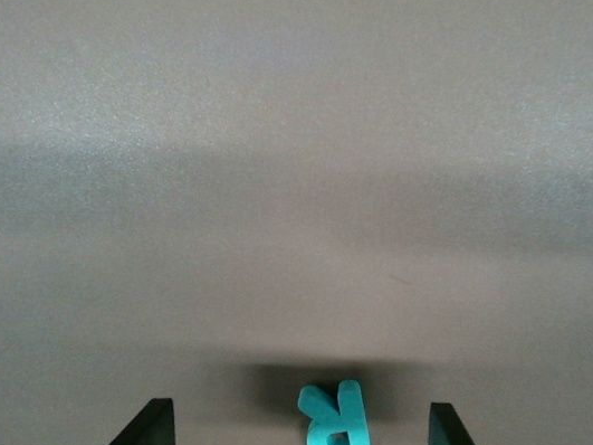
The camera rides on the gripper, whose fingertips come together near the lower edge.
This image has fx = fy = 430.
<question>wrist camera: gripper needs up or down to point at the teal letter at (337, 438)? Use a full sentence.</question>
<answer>From the wrist cam's viewpoint, getting the tool on the teal letter at (337, 438) means going down.</answer>
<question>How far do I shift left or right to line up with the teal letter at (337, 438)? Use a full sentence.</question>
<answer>Laterally, the teal letter at (337, 438) lies away from the gripper tips by 1.4cm to the right.</answer>
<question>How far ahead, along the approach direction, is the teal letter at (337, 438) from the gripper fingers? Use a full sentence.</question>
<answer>Moving straight along its axis, the tool tip reaches the level of the teal letter at (337, 438) after 1.8cm.</answer>
